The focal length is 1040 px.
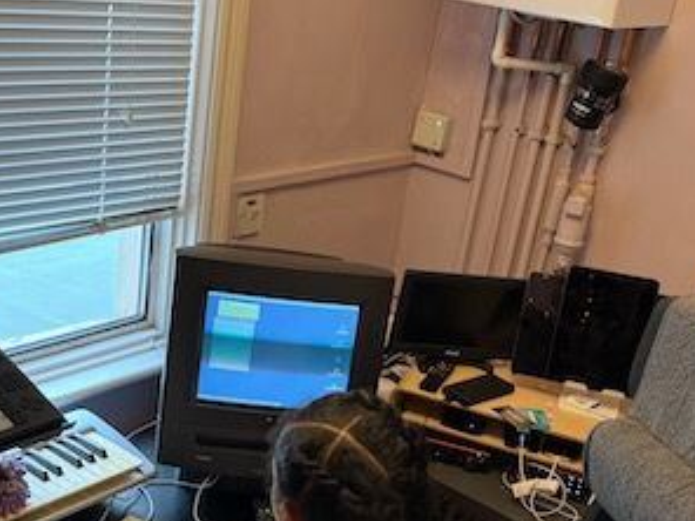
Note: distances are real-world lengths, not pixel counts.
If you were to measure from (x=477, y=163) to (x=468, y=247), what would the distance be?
21cm

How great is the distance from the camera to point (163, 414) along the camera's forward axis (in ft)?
5.80

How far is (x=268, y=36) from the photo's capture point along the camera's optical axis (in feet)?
6.91

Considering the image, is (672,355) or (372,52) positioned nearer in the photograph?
(672,355)

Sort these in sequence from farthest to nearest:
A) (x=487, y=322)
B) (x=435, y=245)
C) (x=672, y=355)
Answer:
(x=435, y=245) > (x=487, y=322) > (x=672, y=355)

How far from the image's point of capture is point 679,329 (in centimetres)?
126

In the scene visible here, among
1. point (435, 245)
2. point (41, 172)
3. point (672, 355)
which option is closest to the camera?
point (672, 355)

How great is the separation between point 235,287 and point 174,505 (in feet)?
1.27

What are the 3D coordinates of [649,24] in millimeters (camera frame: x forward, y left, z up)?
(2175, -612, 477)

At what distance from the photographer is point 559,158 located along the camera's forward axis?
242 cm

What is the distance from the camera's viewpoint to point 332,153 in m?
2.38

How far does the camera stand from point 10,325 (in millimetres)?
1992

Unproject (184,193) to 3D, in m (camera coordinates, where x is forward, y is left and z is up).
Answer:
(2.11, 0.33, 0.13)

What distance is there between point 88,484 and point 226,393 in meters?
0.32

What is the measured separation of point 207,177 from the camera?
6.86ft

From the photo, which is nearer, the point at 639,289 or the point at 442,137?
the point at 639,289

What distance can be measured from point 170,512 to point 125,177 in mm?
657

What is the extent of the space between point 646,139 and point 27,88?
132 cm

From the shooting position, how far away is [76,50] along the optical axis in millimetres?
1808

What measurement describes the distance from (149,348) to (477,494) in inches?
28.8

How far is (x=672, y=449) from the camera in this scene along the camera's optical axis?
4.08ft

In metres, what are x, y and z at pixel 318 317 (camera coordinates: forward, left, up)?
(1.78, 0.05, -0.10)

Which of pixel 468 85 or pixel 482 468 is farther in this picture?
pixel 468 85
